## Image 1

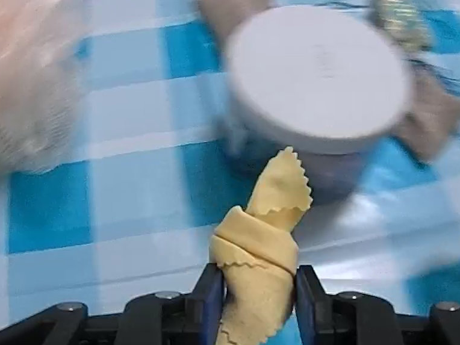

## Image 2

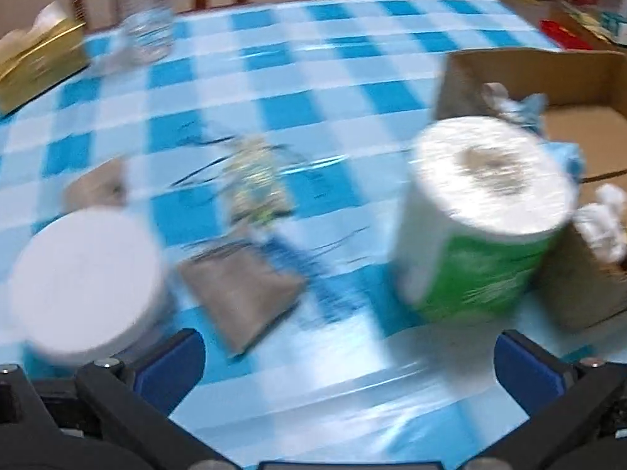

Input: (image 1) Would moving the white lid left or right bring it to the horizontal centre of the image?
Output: left
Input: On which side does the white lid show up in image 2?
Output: left
